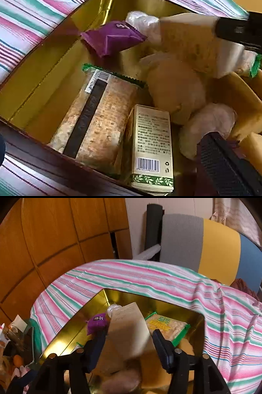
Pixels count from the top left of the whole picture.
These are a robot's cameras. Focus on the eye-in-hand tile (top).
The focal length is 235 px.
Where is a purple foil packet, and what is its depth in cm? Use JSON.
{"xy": [111, 37], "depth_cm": 25.7}
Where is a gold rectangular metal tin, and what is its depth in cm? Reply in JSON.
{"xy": [31, 76], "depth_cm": 19.2}
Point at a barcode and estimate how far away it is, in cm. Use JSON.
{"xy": [148, 165], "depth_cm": 14.4}
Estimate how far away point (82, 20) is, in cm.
27.5
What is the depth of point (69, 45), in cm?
26.2
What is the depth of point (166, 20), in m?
0.249
